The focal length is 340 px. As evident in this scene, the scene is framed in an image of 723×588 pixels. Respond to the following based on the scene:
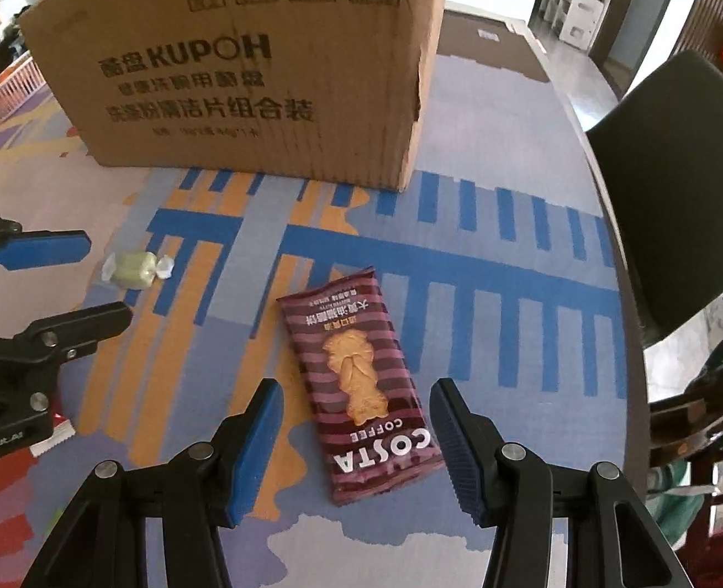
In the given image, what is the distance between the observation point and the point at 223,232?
168 mm

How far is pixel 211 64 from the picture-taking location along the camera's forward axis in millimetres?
112

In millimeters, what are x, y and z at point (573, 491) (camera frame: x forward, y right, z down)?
(62, 53, 49)

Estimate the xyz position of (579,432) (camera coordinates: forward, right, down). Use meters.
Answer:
(0.127, 0.103, 0.065)

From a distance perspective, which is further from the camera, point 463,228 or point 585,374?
point 463,228

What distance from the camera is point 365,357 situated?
13.3cm

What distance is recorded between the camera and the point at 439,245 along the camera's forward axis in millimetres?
167

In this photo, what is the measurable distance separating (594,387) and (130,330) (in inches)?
9.24

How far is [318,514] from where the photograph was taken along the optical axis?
11.4 cm

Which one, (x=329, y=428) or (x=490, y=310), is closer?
(x=329, y=428)

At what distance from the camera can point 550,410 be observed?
0.13 meters

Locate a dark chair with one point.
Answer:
[695, 213]

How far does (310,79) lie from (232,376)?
0.13 m

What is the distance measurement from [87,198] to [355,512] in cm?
26.0

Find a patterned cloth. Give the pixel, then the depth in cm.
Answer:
(517,146), 20.5 cm

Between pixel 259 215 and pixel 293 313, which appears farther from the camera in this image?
pixel 259 215

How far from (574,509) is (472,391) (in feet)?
0.26

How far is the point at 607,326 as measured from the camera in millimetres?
150

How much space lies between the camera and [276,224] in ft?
0.56
